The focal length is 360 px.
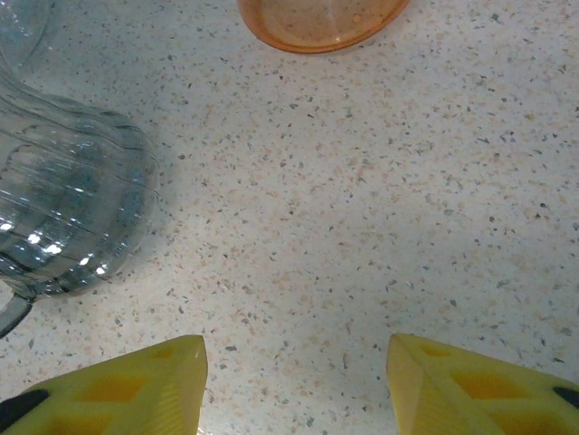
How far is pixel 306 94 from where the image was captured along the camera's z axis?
0.641ft

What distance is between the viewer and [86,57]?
25.3 cm

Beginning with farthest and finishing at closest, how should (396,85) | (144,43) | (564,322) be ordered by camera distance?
(144,43) → (396,85) → (564,322)

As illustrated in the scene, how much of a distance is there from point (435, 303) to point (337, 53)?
14.1cm

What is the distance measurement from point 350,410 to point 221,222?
10.9 centimetres

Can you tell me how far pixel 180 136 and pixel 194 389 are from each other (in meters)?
0.162

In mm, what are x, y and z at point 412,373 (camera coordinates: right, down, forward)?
(26, 33, 76)

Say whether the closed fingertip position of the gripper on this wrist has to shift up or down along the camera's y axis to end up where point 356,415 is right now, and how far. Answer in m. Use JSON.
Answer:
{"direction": "down", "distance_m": 0.047}

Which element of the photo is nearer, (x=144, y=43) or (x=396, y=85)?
(x=396, y=85)

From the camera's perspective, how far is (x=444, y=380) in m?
0.066

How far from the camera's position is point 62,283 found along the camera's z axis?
17.0cm

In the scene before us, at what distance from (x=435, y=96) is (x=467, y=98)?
1.5 centimetres

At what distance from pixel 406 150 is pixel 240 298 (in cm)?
10.9

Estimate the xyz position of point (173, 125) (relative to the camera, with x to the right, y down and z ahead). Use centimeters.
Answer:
(-7.2, -5.8, 21.5)

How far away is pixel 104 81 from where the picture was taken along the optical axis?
9.49 inches

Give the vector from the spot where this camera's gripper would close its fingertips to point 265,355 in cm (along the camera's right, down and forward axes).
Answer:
(-1.3, 2.8, 7.2)

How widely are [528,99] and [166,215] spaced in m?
0.192

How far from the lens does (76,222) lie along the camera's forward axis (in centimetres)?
15.7

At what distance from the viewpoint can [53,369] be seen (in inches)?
7.62

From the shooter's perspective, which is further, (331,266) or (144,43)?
(144,43)

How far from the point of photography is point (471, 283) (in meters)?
0.150

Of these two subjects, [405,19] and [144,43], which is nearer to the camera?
[405,19]

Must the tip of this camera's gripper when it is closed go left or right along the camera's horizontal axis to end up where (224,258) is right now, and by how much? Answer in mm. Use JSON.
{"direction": "left", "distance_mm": 35}

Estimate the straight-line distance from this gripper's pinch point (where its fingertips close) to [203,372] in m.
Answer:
0.025

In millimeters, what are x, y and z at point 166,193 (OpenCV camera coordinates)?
(-72, -16, 204)

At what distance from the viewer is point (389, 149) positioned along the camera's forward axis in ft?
0.572

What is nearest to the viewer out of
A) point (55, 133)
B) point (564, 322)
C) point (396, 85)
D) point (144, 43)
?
point (564, 322)
